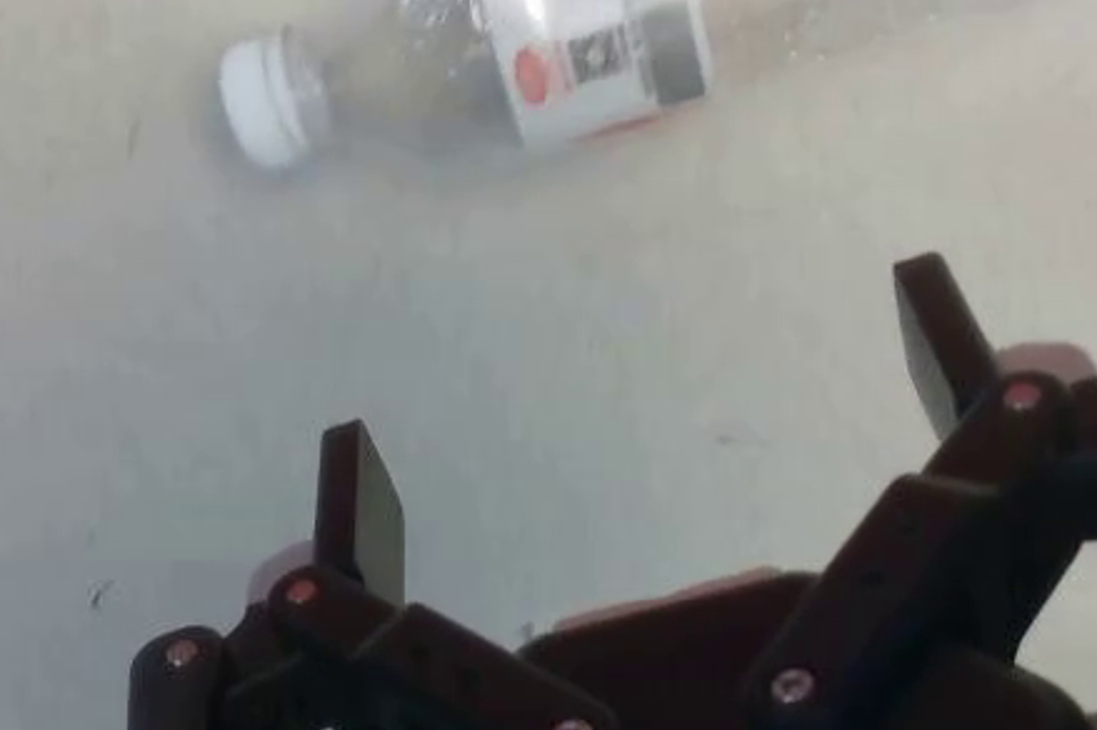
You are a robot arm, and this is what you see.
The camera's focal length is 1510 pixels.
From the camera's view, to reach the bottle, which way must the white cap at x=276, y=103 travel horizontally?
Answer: Right.
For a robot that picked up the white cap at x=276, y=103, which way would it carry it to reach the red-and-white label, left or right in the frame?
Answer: Right.
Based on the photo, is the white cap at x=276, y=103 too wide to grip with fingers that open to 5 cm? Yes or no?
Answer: No.
